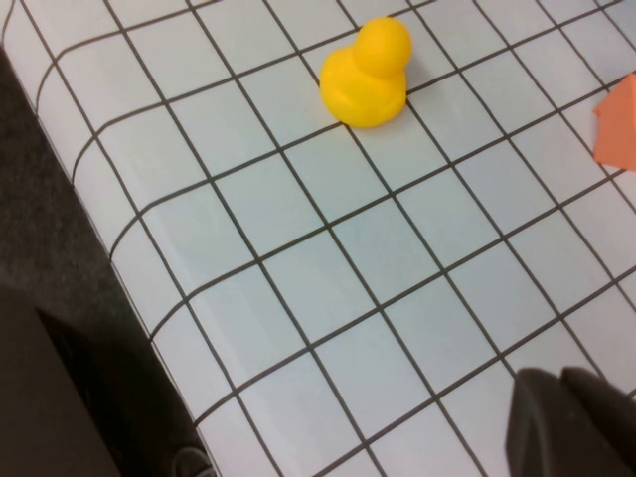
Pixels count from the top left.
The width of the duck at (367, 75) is 4.5 centimetres.
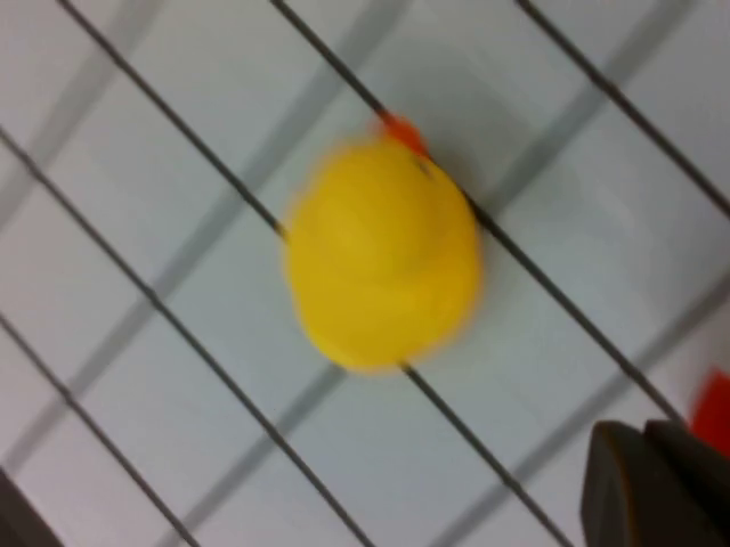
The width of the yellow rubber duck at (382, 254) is 4.8 centimetres.
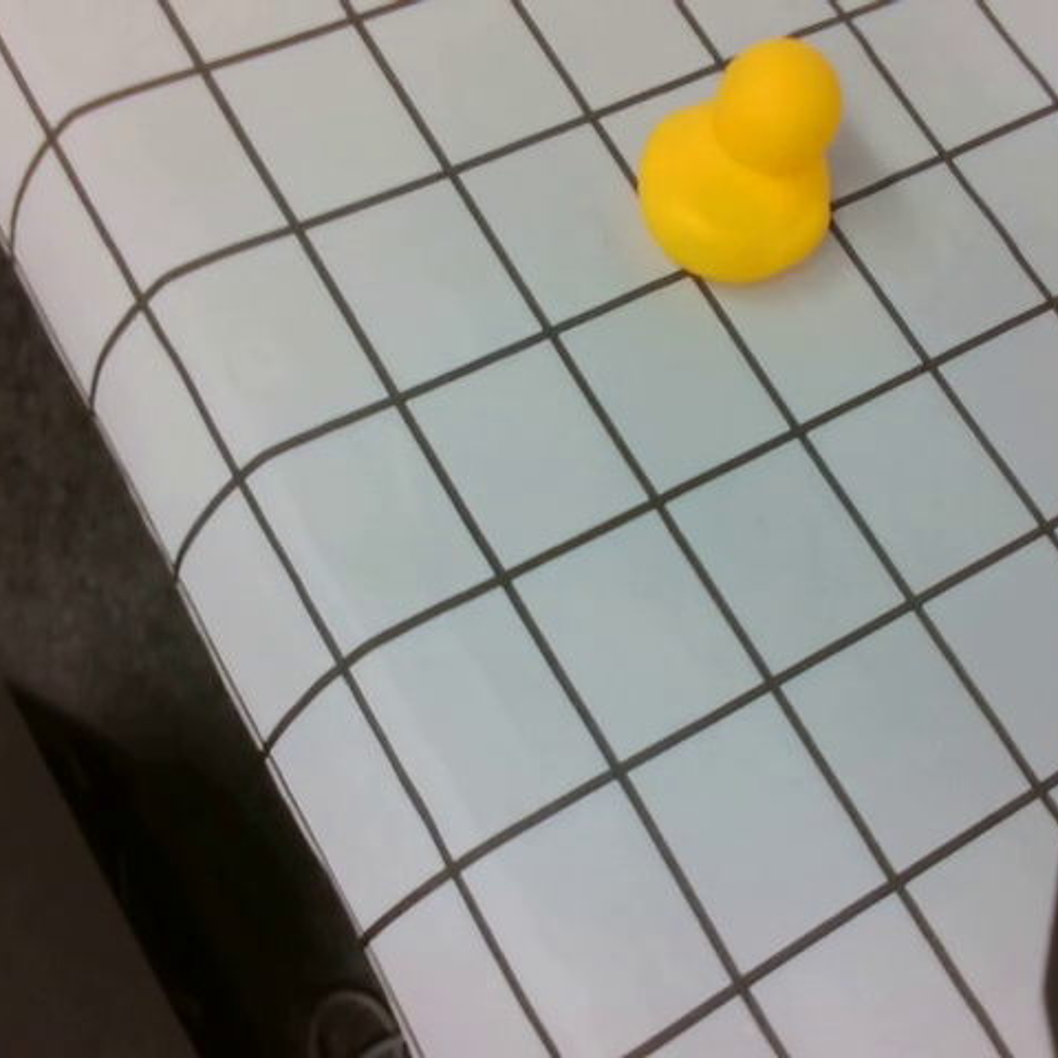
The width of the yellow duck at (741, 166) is 4.4 centimetres.
